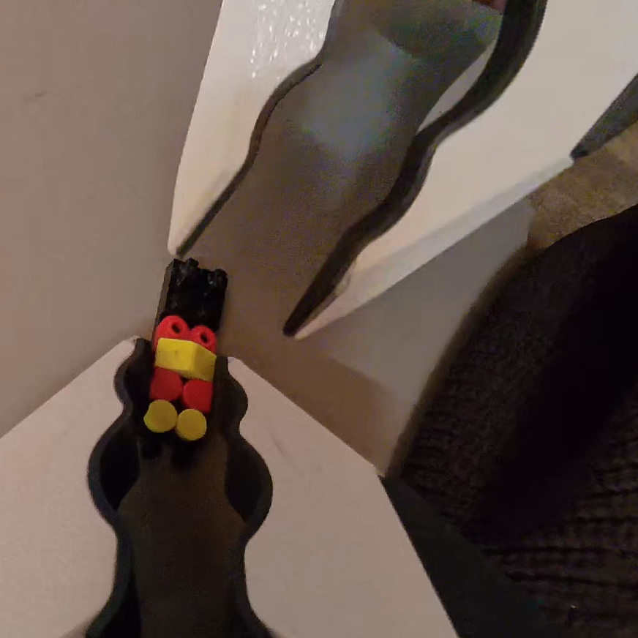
Q1. Please estimate how far the spot at pixel (497,485) lies from the small red-yellow-black assembly @ (181,374).
A1. A straight line from the spot at pixel (497,485) to the small red-yellow-black assembly @ (181,374) would be 83 millimetres long.

Q2. What distance separates the small red-yellow-black assembly @ (181,374) from the camera?
A2. Looking through the camera, the small red-yellow-black assembly @ (181,374) is about 142 millimetres away.

Q3. Depth to the spot at pixel (636,28), please.
A3. From where the picture was taken, the spot at pixel (636,28) is about 126 millimetres away.

